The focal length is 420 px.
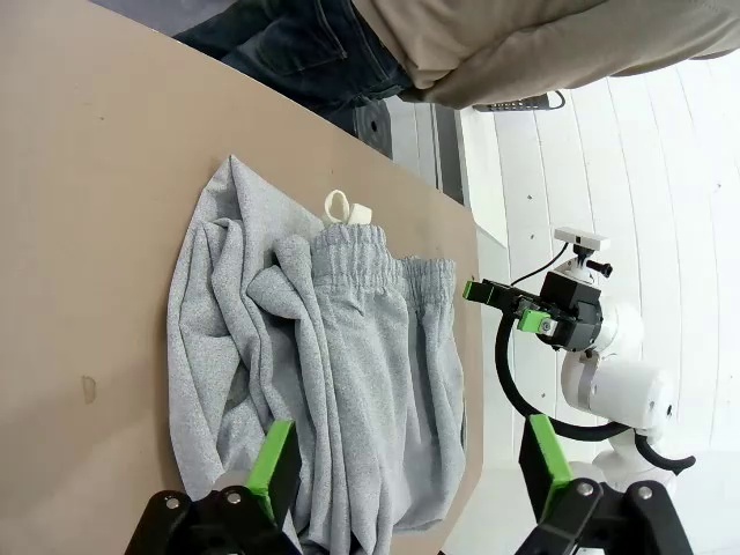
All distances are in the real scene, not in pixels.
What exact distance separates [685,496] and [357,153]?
2.233 meters

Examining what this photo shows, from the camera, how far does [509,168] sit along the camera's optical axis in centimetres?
169.4

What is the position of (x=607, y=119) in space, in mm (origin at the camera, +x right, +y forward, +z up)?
(1036, 1506, 705)

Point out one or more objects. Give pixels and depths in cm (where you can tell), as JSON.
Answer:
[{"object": "gathered elastic waistband", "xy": [387, 273]}, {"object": "pale drawstring", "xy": [346, 212], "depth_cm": 35.1}]

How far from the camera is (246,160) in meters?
0.251

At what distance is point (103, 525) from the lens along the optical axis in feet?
0.455

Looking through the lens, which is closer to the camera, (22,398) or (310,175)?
(22,398)

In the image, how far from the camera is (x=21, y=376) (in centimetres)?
12.0

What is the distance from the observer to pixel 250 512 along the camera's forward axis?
83mm

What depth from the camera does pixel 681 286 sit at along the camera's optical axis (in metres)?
1.452

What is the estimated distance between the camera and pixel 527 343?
1712mm

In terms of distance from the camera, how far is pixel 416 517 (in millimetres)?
303

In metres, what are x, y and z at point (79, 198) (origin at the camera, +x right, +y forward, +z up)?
(-0.126, 0.149, 0.037)

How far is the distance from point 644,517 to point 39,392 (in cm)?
20.1

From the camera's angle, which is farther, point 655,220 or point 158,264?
point 655,220

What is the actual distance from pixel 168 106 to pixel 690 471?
90.66 inches

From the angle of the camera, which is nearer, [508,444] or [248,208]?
[248,208]

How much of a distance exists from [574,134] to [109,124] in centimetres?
182.2
